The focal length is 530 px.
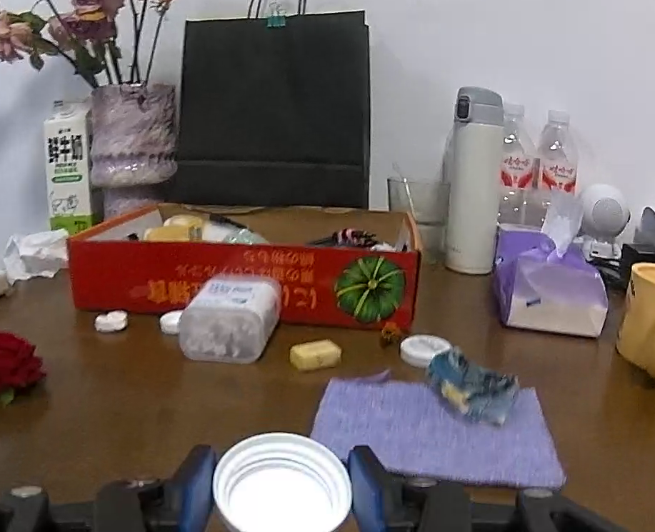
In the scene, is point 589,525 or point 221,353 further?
point 221,353

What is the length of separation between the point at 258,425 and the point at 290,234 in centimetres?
38.0

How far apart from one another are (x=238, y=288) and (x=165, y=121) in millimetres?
393

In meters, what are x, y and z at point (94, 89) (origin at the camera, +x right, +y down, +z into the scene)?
(-0.319, -0.257, 0.669)

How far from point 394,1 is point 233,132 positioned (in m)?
0.30

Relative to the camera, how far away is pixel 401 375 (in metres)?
0.37

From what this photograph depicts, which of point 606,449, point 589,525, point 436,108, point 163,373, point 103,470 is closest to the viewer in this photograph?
point 589,525

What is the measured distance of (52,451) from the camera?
0.25 meters

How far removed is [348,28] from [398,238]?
0.27 metres

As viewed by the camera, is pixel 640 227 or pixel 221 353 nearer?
pixel 221 353

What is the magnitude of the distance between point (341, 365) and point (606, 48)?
2.095 feet

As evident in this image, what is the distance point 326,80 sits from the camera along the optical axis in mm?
633

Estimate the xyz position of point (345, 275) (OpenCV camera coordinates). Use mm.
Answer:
(15, 8, 435)

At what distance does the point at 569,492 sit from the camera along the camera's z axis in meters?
0.24

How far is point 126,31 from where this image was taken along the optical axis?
25.85 inches

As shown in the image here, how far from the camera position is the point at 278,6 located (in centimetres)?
71.3

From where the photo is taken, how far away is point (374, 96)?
2.408 ft

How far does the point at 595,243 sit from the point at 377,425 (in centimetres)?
54.6

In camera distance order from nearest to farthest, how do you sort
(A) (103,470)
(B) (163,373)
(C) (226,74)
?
(A) (103,470) < (B) (163,373) < (C) (226,74)

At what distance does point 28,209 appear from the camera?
851 mm

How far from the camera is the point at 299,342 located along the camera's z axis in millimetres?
417

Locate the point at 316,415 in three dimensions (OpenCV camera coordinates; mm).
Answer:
(-6, 89, 308)

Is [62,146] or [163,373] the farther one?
[62,146]
